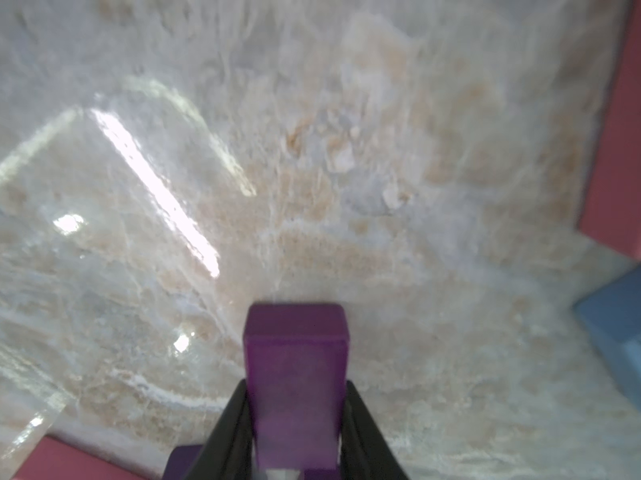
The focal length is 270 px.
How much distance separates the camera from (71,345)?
85 millimetres

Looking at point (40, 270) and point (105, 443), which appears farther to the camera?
point (105, 443)

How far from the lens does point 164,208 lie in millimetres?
69

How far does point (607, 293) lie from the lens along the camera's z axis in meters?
0.085

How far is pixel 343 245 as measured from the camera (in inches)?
3.02

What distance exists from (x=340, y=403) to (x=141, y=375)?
72mm

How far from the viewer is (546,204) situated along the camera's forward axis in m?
0.076

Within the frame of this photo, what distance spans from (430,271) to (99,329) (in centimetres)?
10.7

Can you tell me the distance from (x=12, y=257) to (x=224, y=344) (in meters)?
0.066

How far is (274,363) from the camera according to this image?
0.074 m

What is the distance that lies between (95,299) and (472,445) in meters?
0.156

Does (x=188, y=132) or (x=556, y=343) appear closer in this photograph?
(x=188, y=132)

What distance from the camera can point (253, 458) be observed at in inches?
3.49

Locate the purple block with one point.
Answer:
[297, 365]

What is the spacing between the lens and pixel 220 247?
7.5 cm

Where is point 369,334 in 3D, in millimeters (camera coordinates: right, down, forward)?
(16, 29, 91)

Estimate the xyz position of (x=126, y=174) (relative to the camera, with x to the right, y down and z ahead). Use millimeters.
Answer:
(-49, -15, 64)
